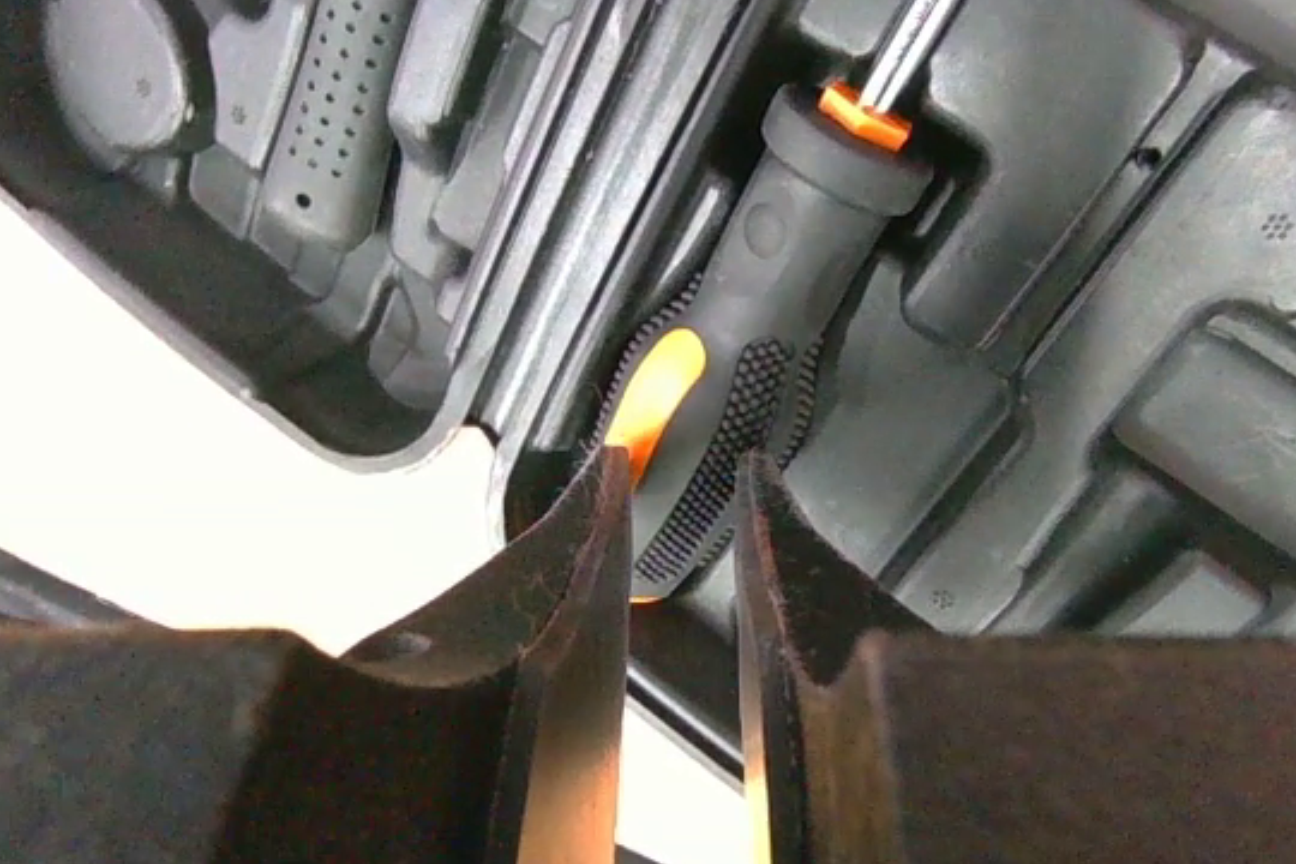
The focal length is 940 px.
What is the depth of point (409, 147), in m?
0.15
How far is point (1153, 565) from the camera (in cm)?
13.1
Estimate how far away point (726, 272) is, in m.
0.13
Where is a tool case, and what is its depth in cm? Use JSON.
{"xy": [385, 82], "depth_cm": 15.1}
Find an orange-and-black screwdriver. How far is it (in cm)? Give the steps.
Location: (716, 385)
Edge pixels: (763, 136), (898, 214)
Span in pixels = sqrt((898 - 763)^2 + (214 - 136)^2) = 156 px
Actual span ≈ 2.2 cm
Depth = focal length * actual span / span in pixels = 940 * 2.2 / 156 = 13.3 cm
